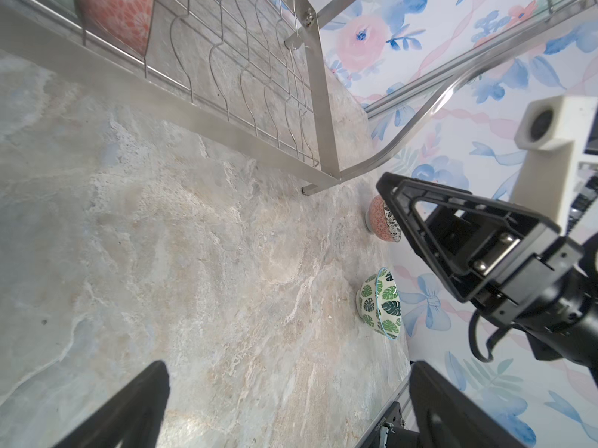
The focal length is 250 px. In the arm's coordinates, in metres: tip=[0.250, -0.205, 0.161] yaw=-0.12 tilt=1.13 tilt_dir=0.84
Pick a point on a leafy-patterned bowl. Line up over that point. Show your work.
Leafy-patterned bowl: pixel (376, 297)
Spot straight below the gripper: (130, 356)
Gap right in the picture ≈ 0.347 m
Gap up in the picture ≈ 0.066 m
Picture right, in the arm's axes = (cos(yaw), sin(yaw)) = (cos(-0.12), sin(-0.12)) = (0.993, -0.120)
Picture up, in the arm's axes = (-sin(yaw), cos(yaw)) = (0.120, 0.993)
Move = gap right × picture right + gap up × picture up = 0.347 × (0.993, -0.120) + 0.066 × (0.120, 0.993) = (0.352, 0.024) m
Goal = tip + move = (0.250, -0.205) + (0.352, 0.024) = (0.602, -0.181) m
Distance to move = √(0.352² + 0.024²) = 0.353 m
Lined up already (within 0.02 m)? 0.353 ≥ 0.02, so no
